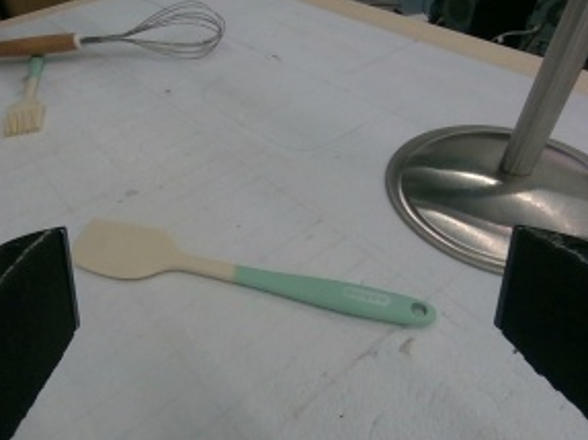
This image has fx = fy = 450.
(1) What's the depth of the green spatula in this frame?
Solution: about 27.4 cm
